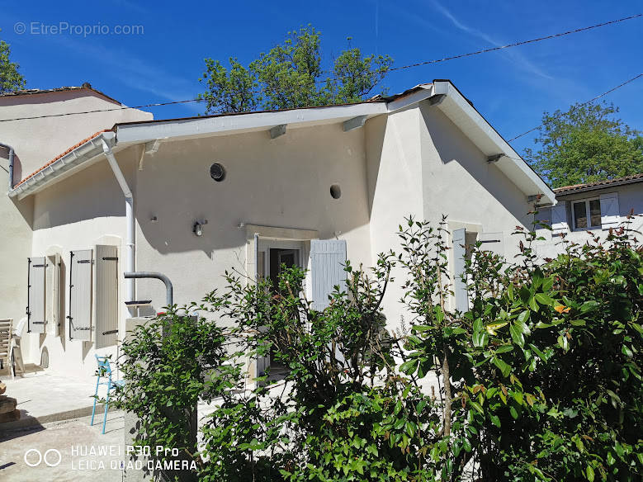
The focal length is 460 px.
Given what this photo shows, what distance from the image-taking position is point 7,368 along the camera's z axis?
8062 mm

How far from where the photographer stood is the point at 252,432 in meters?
2.63

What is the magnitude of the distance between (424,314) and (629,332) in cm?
92

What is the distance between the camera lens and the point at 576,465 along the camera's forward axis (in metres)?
2.00

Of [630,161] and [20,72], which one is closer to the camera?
[20,72]

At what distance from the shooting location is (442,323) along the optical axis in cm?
223

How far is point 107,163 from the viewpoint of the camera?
6707 mm

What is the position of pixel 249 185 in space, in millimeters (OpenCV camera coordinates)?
(-1115, -865, 7203)

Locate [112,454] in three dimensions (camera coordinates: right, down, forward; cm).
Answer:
(-189, 193, 420)

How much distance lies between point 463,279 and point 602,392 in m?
0.88

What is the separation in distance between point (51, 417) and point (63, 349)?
2.66 m

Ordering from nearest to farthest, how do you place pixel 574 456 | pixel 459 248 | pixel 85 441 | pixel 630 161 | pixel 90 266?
1. pixel 574 456
2. pixel 85 441
3. pixel 90 266
4. pixel 459 248
5. pixel 630 161

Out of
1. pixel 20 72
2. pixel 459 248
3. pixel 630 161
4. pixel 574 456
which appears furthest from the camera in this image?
pixel 630 161

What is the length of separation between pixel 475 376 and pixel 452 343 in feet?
0.67

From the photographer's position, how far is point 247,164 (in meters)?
7.20

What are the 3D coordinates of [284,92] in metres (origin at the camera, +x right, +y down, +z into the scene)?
(-1.83, -7.33, 22.81)

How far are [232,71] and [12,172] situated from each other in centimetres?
1546

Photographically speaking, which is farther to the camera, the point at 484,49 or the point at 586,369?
the point at 484,49

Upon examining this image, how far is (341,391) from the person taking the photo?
260 cm

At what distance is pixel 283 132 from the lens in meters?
7.38

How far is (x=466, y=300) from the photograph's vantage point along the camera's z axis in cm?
772

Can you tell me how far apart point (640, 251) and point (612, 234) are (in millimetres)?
160

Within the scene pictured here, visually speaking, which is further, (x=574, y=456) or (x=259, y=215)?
(x=259, y=215)
